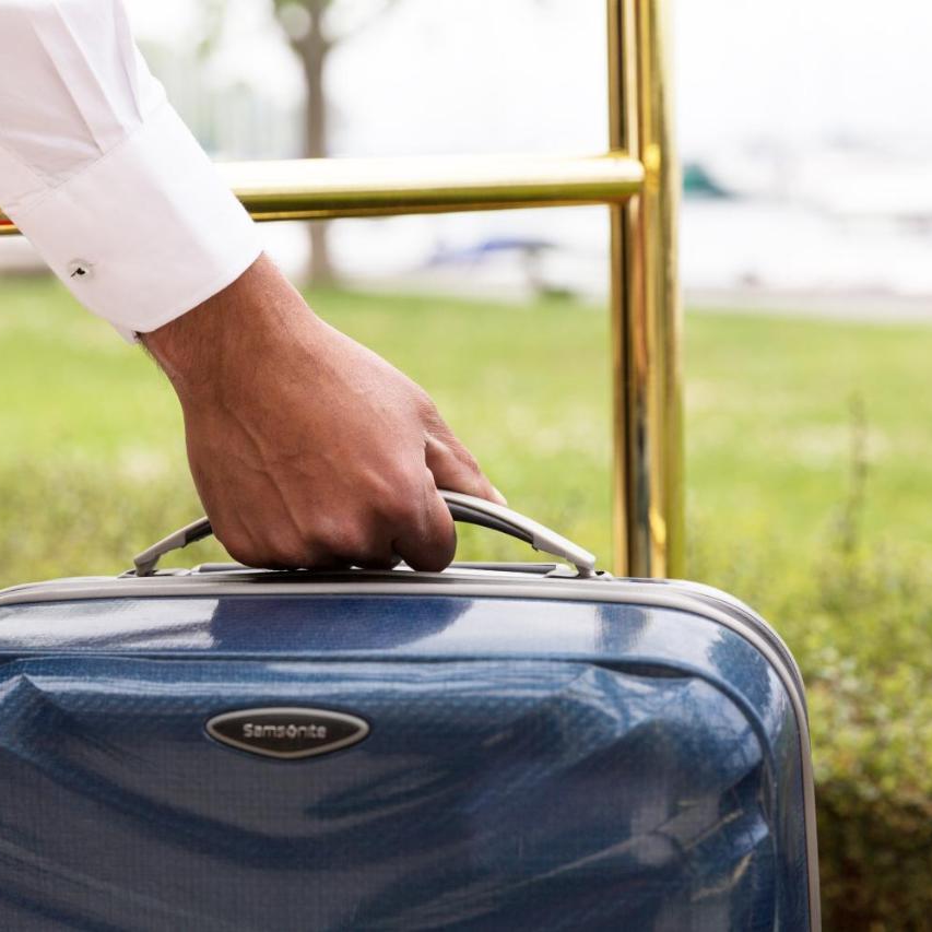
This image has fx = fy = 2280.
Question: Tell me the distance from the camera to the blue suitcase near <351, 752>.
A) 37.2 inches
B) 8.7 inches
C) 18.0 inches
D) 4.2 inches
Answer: A

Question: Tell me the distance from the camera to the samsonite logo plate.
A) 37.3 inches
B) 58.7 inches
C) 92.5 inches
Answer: A

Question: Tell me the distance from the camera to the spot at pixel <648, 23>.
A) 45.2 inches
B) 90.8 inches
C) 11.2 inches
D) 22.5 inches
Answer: A

